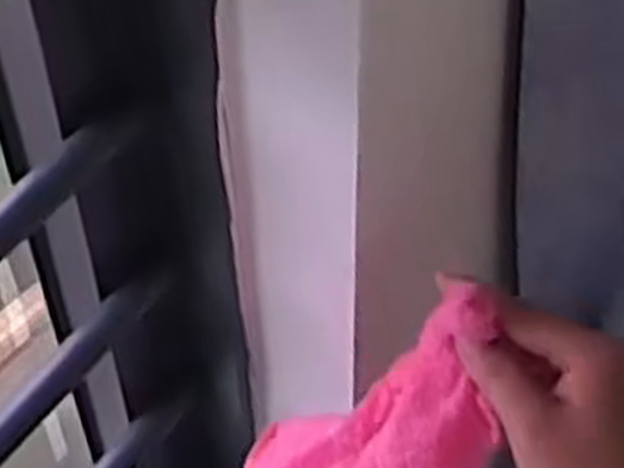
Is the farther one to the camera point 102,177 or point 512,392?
point 102,177

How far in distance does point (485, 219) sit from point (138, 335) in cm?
25.8

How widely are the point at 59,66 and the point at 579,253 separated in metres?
0.422

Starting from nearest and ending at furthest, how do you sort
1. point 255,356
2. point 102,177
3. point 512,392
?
point 512,392
point 102,177
point 255,356

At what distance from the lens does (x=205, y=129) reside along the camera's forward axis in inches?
23.96

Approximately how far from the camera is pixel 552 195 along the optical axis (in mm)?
777

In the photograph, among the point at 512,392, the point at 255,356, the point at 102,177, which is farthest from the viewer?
the point at 255,356

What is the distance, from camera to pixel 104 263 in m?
0.652

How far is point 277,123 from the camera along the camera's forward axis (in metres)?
0.591

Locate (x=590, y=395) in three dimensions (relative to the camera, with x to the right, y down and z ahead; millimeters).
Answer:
(123, 72, 531)

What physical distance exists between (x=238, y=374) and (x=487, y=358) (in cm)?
26.5

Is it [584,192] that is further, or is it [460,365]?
[584,192]

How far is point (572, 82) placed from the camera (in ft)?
2.272

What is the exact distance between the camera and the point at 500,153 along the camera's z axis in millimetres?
788

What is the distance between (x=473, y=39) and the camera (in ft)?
2.391

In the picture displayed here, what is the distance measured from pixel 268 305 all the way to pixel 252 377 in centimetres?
7.9

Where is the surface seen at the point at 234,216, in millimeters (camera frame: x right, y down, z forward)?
(-44, -10, 662)

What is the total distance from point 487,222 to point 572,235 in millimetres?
58

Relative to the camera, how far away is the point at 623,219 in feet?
2.626

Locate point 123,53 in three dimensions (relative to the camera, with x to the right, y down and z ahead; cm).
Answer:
(-9.1, -8.8, 56.9)

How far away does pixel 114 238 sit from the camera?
64.8 centimetres

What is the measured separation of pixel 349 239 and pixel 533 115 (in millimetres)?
167

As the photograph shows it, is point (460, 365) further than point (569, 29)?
No
